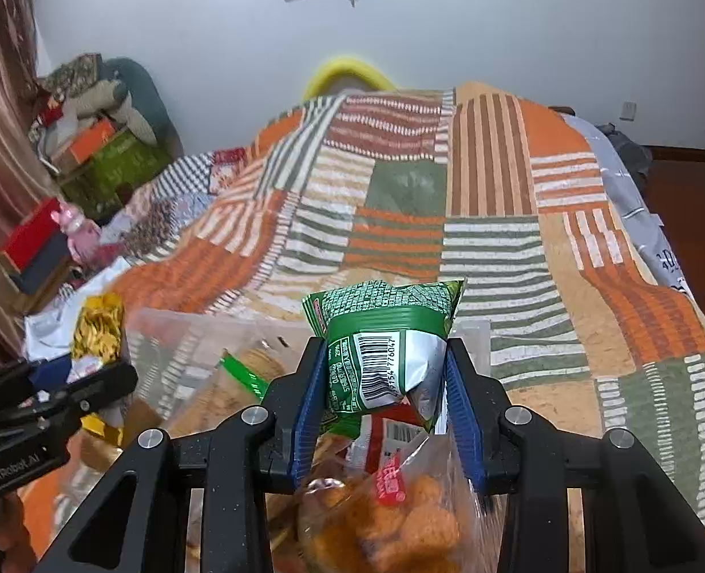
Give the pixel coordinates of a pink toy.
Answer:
(75, 226)

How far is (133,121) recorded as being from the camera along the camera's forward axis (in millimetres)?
1260

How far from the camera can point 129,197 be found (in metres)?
1.09

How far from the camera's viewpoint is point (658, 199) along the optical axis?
103.2 centimetres

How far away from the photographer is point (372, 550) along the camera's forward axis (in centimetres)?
9.6

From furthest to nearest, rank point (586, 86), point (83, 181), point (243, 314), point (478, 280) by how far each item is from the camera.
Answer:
point (83, 181)
point (586, 86)
point (478, 280)
point (243, 314)

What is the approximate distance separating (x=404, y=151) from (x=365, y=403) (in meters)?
0.49

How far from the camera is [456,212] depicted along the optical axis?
0.45 meters

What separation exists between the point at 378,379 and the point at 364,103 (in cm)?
59.2

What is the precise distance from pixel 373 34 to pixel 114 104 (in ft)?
3.89

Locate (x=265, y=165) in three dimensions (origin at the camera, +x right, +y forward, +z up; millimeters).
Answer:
(-143, 536, 192)

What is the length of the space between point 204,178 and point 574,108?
4.875 feet

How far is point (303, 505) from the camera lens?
0.12 metres

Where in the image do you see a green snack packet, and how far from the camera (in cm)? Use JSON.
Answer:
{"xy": [382, 348], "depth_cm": 10.4}

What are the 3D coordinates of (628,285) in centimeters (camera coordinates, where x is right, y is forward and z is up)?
(25.3, 25.5, -0.3)

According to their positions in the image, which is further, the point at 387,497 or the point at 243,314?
the point at 243,314

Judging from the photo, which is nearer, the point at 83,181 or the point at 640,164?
the point at 640,164

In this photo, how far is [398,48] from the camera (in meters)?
1.14

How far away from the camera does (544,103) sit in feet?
3.93
